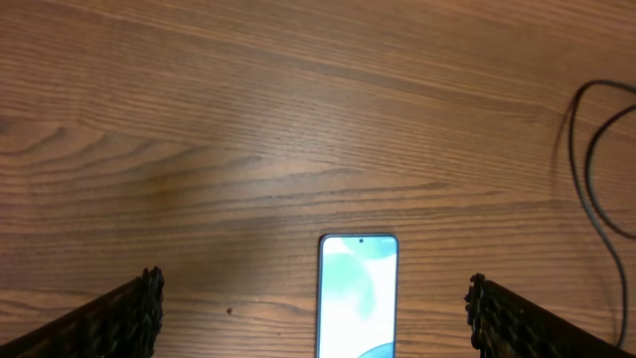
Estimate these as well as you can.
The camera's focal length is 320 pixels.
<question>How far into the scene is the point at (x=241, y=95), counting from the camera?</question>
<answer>I'd estimate 10.8 inches.</answer>
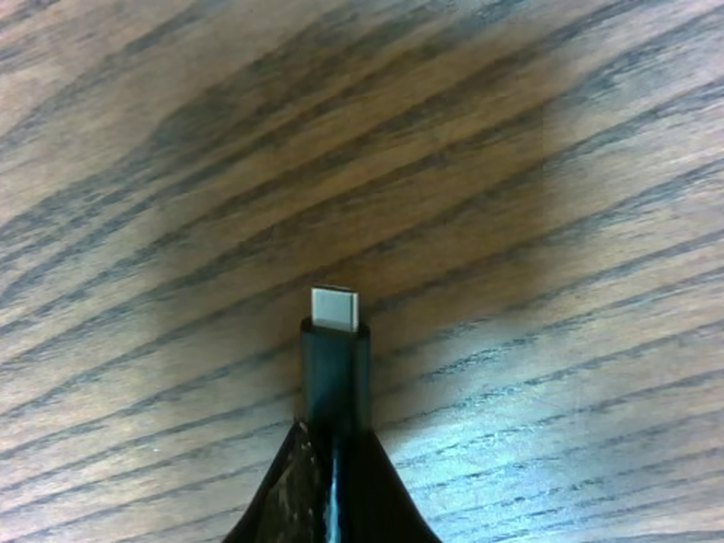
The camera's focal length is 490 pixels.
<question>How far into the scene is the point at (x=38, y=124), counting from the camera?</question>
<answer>I'd estimate 3.1 inches.</answer>
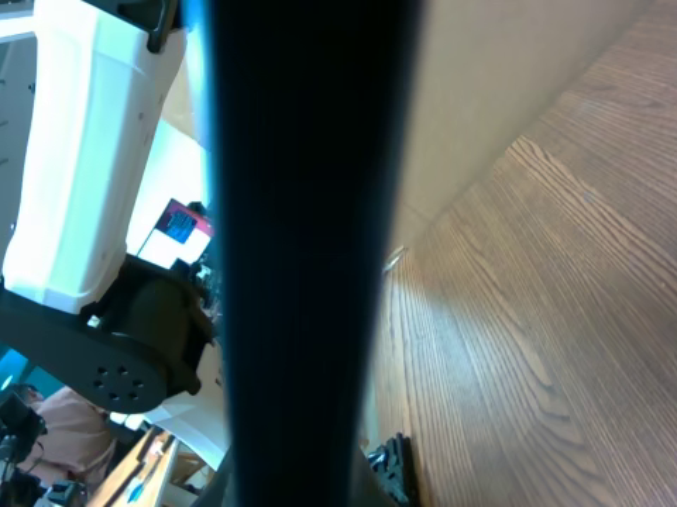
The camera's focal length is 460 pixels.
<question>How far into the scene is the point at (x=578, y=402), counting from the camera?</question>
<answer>I'd estimate 17.4 inches.</answer>
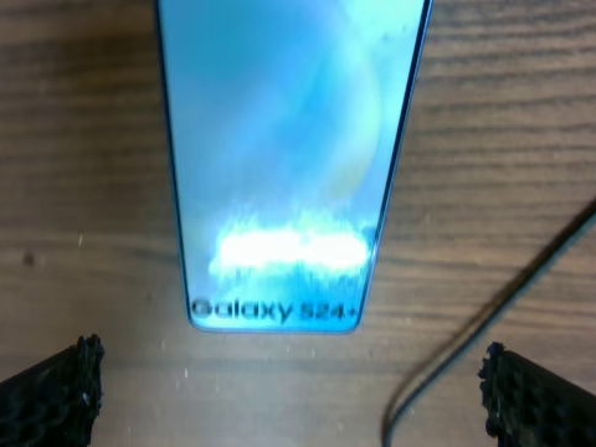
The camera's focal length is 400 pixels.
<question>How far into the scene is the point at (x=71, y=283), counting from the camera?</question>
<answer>I'd estimate 6.6 inches.</answer>
